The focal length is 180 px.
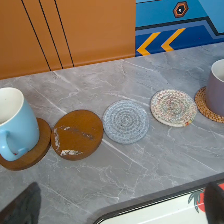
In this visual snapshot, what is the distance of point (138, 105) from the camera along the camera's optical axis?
0.42 m

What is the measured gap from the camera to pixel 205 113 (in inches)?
15.28

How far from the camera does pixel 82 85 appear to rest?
48.2 centimetres

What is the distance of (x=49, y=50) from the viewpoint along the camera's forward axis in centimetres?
50.8

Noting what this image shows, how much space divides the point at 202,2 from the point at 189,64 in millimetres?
171

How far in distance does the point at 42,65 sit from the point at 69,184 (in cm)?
35.5

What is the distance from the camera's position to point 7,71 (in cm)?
53.9

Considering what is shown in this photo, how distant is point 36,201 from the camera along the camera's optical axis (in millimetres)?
98

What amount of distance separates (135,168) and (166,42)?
39.7cm

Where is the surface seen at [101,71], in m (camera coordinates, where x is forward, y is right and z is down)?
(0.511, -0.031, -0.114)

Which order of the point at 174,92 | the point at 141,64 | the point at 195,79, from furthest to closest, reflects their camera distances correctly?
the point at 141,64 > the point at 195,79 > the point at 174,92

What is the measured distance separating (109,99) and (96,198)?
0.21m

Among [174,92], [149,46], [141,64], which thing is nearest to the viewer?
[174,92]

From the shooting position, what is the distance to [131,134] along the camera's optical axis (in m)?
0.37

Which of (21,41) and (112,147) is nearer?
(112,147)

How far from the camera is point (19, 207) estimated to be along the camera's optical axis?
83 millimetres

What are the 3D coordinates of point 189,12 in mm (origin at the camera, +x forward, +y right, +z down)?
(482, 230, -277)

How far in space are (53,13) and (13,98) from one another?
235 mm

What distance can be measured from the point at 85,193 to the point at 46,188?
0.232ft

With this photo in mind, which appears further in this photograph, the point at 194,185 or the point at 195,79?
the point at 195,79

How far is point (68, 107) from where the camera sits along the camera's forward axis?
0.44m

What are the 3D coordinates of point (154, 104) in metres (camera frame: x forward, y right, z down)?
(0.410, 0.100, -0.019)
